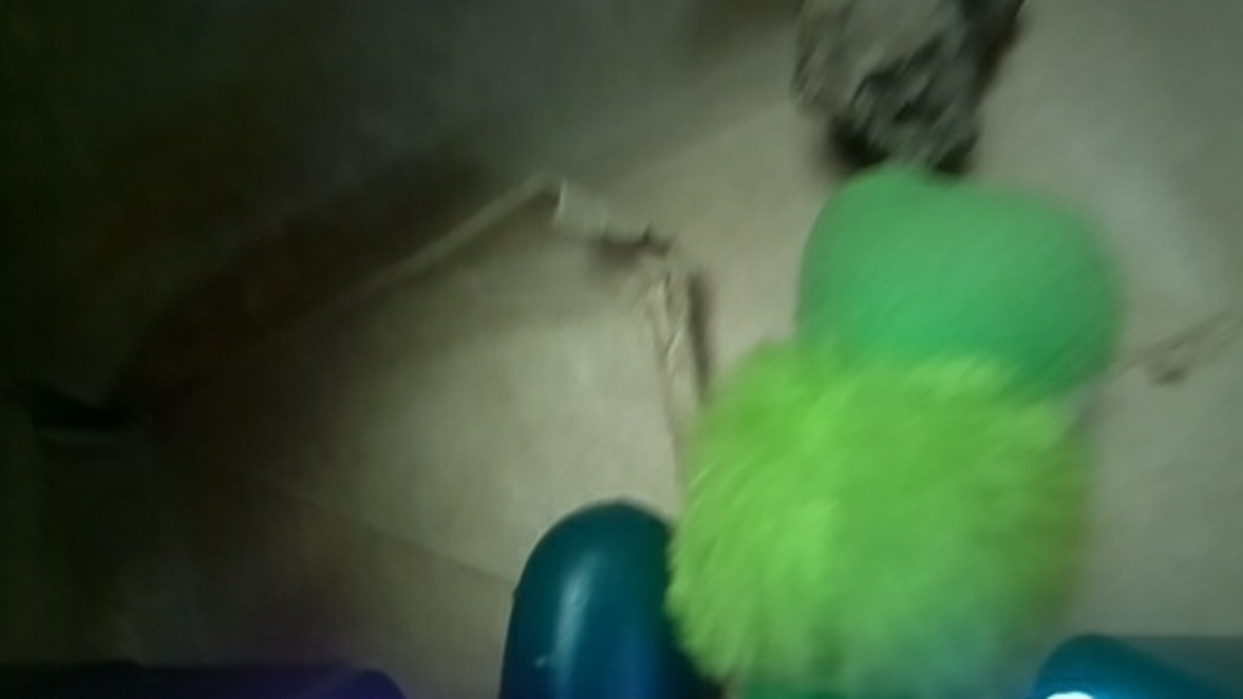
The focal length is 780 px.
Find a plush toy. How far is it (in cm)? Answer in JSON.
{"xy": [878, 538], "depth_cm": 7.2}
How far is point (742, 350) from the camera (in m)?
0.115
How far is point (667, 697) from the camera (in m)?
0.090
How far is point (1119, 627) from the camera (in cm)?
9.9
